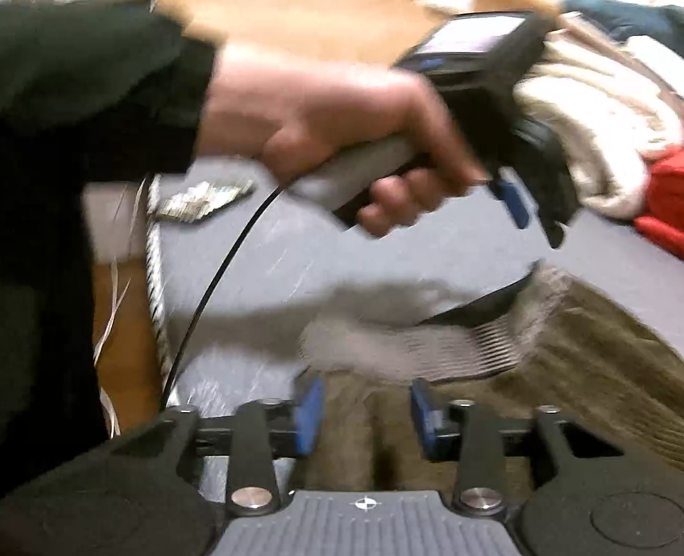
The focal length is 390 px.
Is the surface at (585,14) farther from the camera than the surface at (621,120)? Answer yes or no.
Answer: Yes
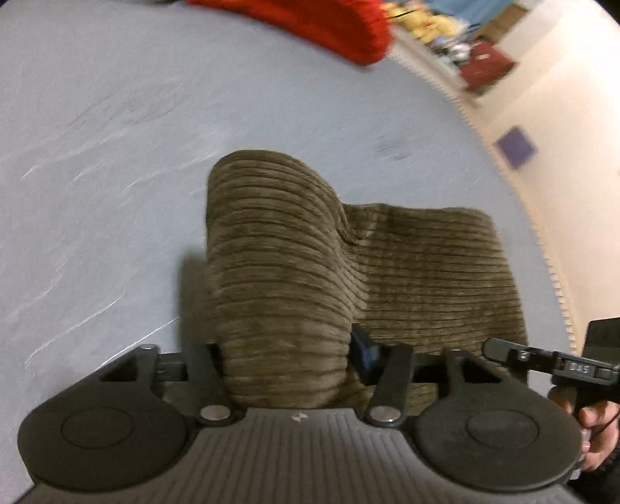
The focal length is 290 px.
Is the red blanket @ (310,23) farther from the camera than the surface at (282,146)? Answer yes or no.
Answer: Yes
